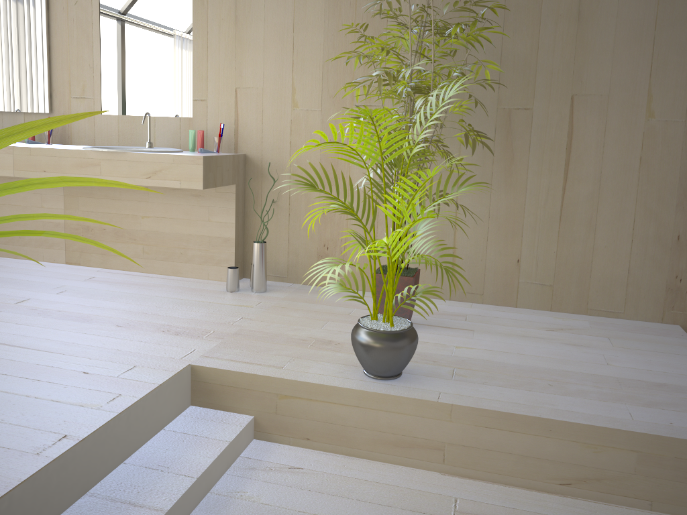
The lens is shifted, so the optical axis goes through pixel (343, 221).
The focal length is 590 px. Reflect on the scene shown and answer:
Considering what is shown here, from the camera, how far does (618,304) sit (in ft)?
10.4

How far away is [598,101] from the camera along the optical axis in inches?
121

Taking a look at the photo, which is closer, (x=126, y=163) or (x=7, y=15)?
(x=126, y=163)

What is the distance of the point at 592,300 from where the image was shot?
3194mm

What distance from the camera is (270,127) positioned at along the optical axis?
3546 mm

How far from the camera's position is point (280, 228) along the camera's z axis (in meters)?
3.61

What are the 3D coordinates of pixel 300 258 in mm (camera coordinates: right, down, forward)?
(-263, 222, 3605)

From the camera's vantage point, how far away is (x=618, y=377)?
7.77 feet

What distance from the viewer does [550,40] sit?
10.1 feet

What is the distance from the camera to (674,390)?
88.9 inches

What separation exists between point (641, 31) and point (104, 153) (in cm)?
287

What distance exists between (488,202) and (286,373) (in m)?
1.58

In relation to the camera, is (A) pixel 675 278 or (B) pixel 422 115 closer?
(B) pixel 422 115

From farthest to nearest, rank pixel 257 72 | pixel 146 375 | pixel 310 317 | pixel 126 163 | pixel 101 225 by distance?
1. pixel 101 225
2. pixel 257 72
3. pixel 126 163
4. pixel 310 317
5. pixel 146 375

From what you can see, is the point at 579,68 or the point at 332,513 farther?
the point at 579,68

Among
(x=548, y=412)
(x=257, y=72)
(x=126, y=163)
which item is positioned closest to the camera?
(x=548, y=412)

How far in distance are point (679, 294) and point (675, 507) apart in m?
1.45

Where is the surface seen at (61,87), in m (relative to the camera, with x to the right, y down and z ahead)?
(-1.85, -0.88, 3.89)

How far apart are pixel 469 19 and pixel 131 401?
2.48m

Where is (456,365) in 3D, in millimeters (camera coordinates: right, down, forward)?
(460, 586, 2419)

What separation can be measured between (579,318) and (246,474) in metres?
1.95

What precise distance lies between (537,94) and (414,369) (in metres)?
1.65

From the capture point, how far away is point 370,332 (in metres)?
2.19
